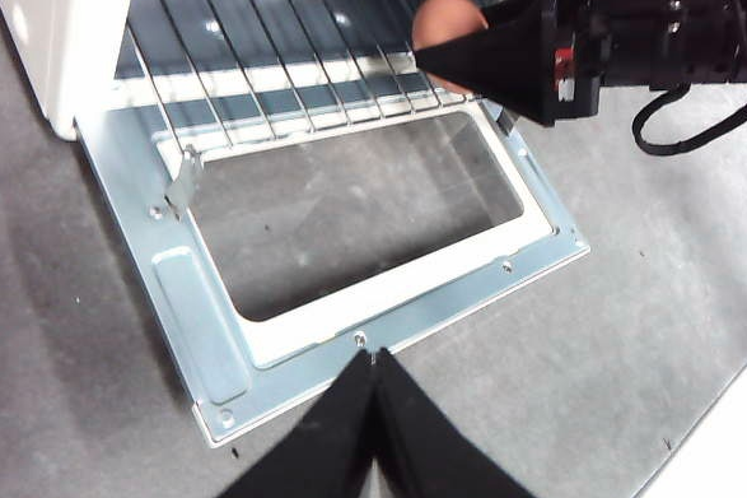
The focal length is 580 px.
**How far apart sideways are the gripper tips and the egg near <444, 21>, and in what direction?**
40 mm right

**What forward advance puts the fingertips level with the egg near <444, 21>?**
252 mm

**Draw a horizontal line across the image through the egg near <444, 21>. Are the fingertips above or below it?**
below

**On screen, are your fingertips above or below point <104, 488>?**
above

